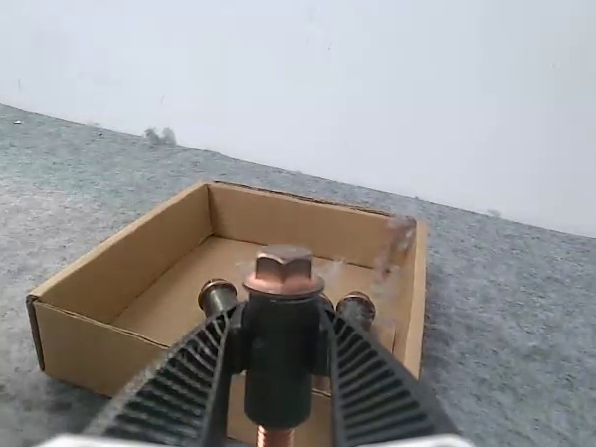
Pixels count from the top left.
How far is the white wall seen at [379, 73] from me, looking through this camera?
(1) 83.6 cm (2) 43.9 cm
(2) 43.9 cm
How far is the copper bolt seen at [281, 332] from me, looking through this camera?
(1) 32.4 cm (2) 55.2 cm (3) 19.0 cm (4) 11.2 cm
(4) 11.2 cm
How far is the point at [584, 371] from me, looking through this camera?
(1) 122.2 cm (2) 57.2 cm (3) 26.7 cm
(3) 26.7 cm
